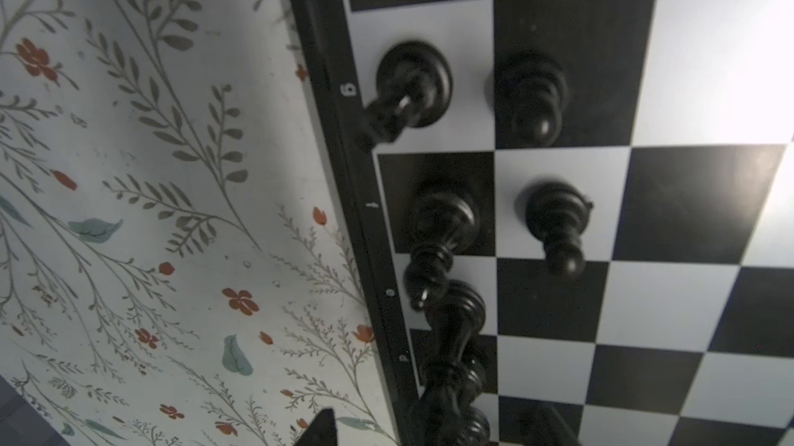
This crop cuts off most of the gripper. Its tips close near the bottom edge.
TCP to the glossy black plastic pawn at pixel (557, 206) along tool axis: 0.020 metres
left-right and up-down from the gripper axis to the glossy black plastic pawn at pixel (557, 206): right 0.031 metres / up 0.051 metres
